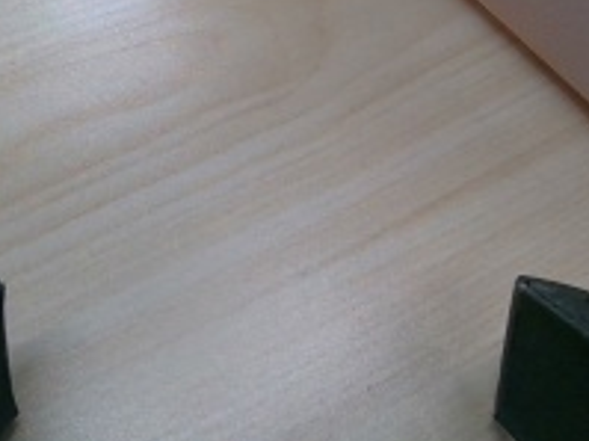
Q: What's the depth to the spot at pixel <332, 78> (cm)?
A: The spot at pixel <332, 78> sits about 16.9 cm away.
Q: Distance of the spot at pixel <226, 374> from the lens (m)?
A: 0.119 m.
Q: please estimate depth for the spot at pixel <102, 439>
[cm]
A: I'd say 10.8 cm.
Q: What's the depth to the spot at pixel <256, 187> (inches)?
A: 5.7 in.
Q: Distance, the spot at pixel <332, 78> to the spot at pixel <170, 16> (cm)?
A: Around 4.7 cm, point to point.
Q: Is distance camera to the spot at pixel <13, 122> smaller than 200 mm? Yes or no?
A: yes
